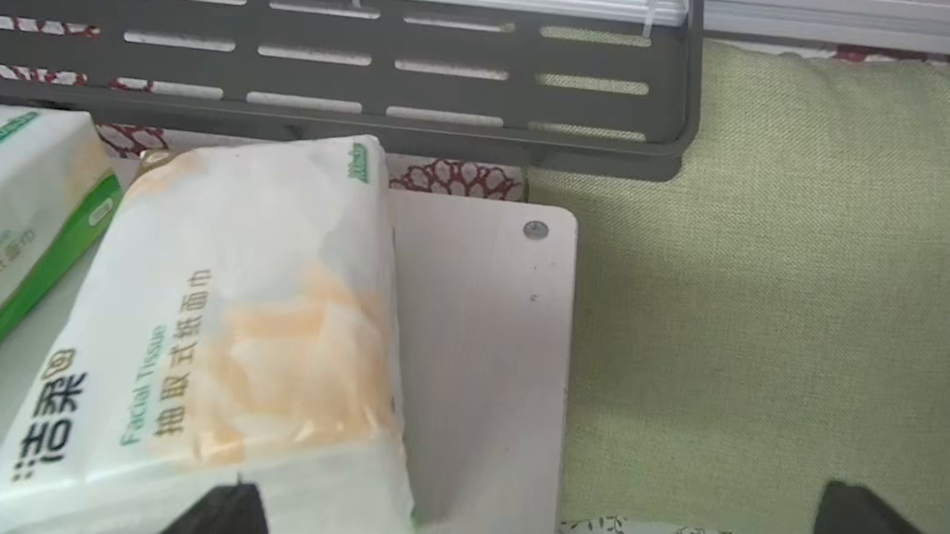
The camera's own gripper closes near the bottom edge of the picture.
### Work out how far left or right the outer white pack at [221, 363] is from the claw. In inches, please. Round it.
Centering the tool tip on the outer white pack at [221, 363] calls for a sideways translation of 3 in left.

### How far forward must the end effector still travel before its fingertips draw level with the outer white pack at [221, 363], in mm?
The axial distance from the jaws to the outer white pack at [221, 363] is 51 mm.

